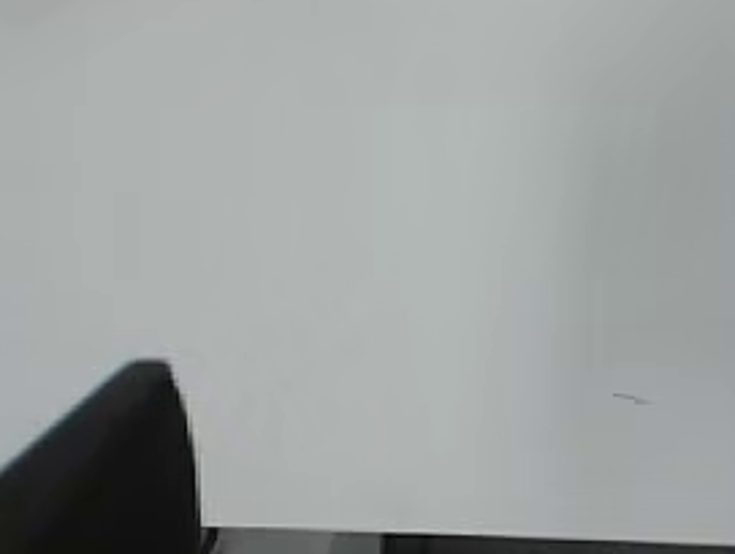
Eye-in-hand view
[request] What's the camera depth reading for the point at (240, 324)?
[reply] roughly 303 mm
[request] How far does the camera sit from the point at (519, 408)?
[reply] roughly 299 mm
[request] What is the Euclidean distance between the point at (240, 324) and the point at (484, 175)?
[reply] roughly 65 mm
[request] I want to know how far the point at (652, 161) is from the camera.
[reply] roughly 275 mm
[request] From the camera, how far is the point at (174, 457)?
[reply] roughly 115 mm
[request] Guess how far the point at (484, 175) is from the lens.
[reply] roughly 282 mm
[request] If you stretched a string from the point at (93, 473) straight to the point at (112, 267), how long would it be?
[reply] roughly 207 mm
